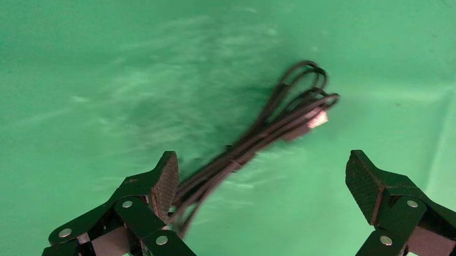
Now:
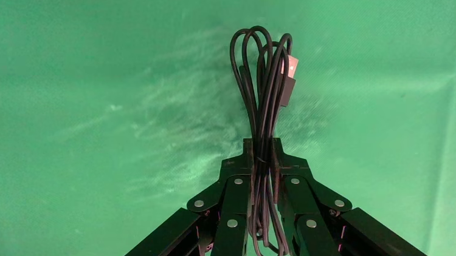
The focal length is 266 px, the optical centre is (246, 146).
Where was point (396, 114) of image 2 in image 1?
[389, 124]
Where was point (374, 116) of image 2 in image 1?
[366, 124]
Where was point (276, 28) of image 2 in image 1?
[269, 18]
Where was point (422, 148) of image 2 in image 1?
[411, 159]
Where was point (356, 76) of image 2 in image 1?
[352, 81]
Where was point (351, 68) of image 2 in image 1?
[347, 72]
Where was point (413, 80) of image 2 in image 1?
[411, 89]
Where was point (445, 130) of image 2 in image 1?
[437, 143]
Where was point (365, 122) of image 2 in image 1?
[356, 130]
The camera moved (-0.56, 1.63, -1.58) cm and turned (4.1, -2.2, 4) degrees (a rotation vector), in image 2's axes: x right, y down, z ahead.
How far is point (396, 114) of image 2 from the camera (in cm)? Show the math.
In image 1: (389, 124)
Lens distortion: small
Corrected for the turn = (389, 124) rotated by (-4.1, 2.2, -4) degrees = (400, 132)
Disparity in y = 132 - 114 = 18 px
Pixels from centre = 132 - 146 = -14 px
Depth = (focal length × move down - pixels from centre × move ahead) / disparity = (266 × 1.63 - (-14) × (-1.58)) / 18 = (433.58 - 22.12) / 18 = 411.46 / 18 = 22.9 cm
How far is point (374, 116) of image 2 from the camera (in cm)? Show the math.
In image 1: (366, 124)
Lens distortion: small
Corrected for the turn = (366, 124) rotated by (-4.1, 2.2, -4) degrees = (377, 134)
Disparity in y = 134 - 116 = 18 px
Pixels from centre = 134 - 146 = -12 px
Depth = (focal length × move down - pixels from centre × move ahead) / disparity = (266 × 1.63 - (-12) × (-1.58)) / 18 = (433.58 - 18.96) / 18 = 414.62 / 18 = 23.0 cm
